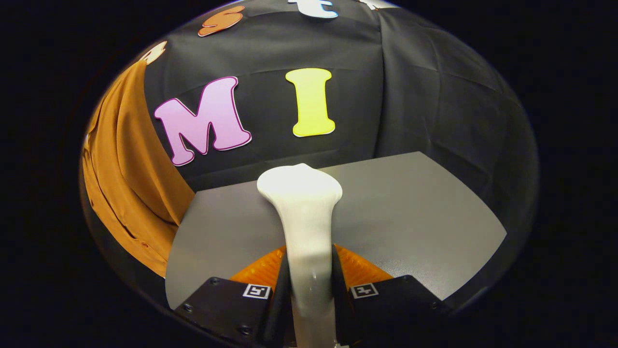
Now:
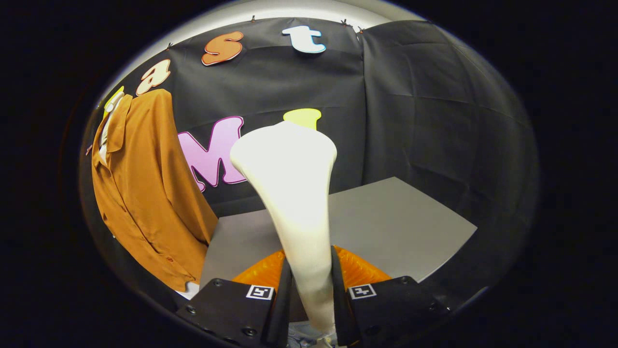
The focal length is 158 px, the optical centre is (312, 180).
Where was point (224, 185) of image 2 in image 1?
[215, 153]
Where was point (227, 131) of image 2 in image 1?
[219, 93]
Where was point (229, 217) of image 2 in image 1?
[203, 192]
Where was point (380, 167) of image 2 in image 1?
[397, 140]
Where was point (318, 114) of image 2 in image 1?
[328, 74]
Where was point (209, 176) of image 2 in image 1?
[198, 142]
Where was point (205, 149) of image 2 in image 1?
[194, 113]
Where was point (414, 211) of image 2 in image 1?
[446, 203]
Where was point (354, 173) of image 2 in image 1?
[366, 142]
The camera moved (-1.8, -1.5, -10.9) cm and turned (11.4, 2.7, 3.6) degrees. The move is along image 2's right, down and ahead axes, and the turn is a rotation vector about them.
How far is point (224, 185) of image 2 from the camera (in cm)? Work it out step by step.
In image 1: (215, 153)
Lens distortion: too large to triangulate
Depth ≈ 64.0 cm
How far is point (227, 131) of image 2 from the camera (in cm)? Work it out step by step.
In image 1: (219, 93)
Lens distortion: too large to triangulate
Depth ≈ 55.6 cm
